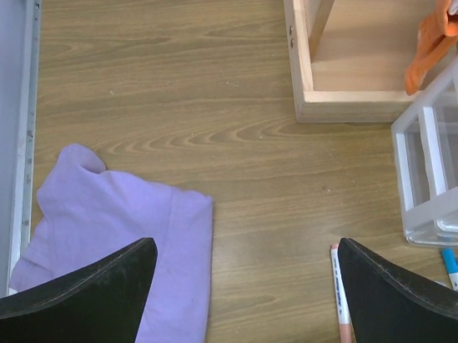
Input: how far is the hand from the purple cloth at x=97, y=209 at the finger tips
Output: 26.7 cm
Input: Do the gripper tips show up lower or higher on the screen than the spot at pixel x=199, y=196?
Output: lower
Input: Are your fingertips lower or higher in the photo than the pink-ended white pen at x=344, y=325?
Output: higher
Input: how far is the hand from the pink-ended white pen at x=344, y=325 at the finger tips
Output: 27.3 cm
